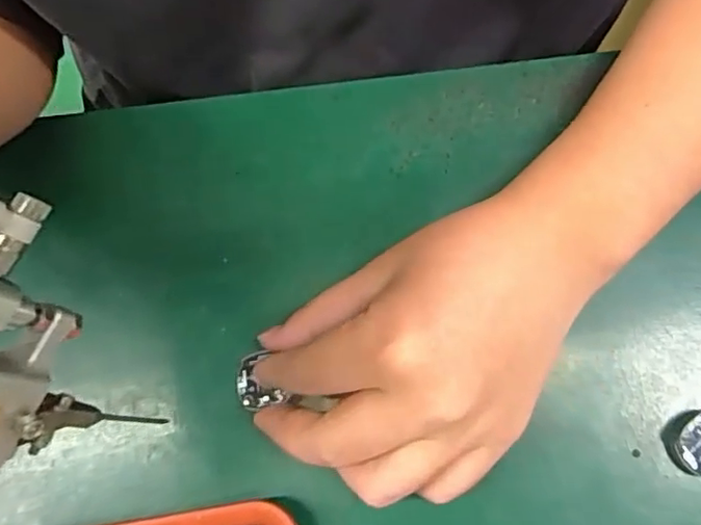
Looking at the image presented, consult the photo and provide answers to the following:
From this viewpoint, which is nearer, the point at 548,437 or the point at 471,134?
the point at 548,437

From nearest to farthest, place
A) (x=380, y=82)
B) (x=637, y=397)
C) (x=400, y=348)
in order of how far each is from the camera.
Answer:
(x=400, y=348) < (x=637, y=397) < (x=380, y=82)

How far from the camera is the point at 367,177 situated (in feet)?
0.952

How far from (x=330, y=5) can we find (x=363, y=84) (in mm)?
49

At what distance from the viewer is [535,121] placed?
0.279 meters

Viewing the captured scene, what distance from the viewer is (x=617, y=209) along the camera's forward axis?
214 millimetres

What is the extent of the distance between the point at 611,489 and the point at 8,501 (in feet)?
0.827

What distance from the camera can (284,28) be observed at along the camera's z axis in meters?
0.290

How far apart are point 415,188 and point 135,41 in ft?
0.493

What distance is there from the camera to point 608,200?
212mm

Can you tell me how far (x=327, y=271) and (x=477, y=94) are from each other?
0.399 feet

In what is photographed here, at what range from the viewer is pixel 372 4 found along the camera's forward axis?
0.884 feet

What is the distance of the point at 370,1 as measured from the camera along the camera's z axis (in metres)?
0.268

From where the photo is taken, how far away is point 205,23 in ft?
0.934

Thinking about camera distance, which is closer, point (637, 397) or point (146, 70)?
point (637, 397)

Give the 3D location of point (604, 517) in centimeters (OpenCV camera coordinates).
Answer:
(10.8, 10.7, 23.7)

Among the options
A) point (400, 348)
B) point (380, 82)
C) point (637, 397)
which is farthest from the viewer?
point (380, 82)

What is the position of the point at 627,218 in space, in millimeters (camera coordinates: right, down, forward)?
(111, -18, 215)

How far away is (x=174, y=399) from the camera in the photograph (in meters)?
0.279

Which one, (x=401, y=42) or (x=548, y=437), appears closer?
(x=548, y=437)

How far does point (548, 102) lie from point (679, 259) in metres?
0.102

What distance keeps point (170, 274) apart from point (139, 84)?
0.361 ft

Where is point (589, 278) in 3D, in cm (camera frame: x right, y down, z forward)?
(9.7, 0.6, 22.2)
